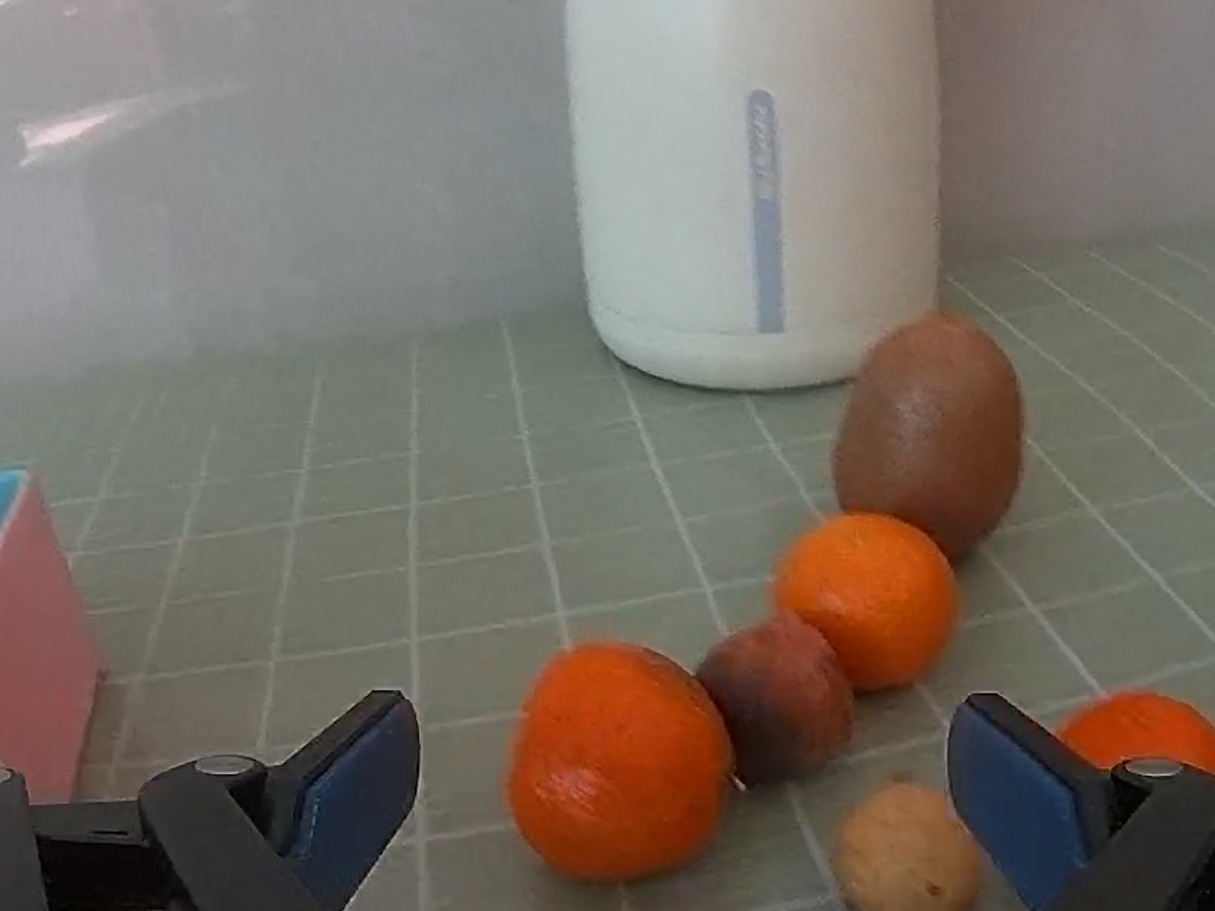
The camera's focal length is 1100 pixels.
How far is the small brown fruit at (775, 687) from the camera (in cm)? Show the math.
Real size ≈ 3.0 cm
Opposite edges: (751, 627), (811, 773)
Apparent size = √((811 - 751)² + (773 - 627)²) = 158 px
Depth = focal length × real size / apparent size = 1100 × 3.0 / 158 = 20.9 cm
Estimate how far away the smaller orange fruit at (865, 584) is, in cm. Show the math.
Real size ≈ 3.7 cm
Opposite edges: (812, 530), (935, 657)
Apparent size = √((935 - 812)² + (657 - 530)²) = 177 px
Depth = focal length × real size / apparent size = 1100 × 3.7 / 177 = 23.0 cm
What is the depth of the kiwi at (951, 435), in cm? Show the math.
Real size ≈ 4.5 cm
Opposite edges: (852, 391), (1021, 467)
Apparent size = √((1021 - 852)² + (467 - 391)²) = 185 px
Depth = focal length × real size / apparent size = 1100 × 4.5 / 185 = 26.8 cm
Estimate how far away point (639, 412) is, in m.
0.360
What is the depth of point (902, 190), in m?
0.352
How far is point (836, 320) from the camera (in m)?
0.353
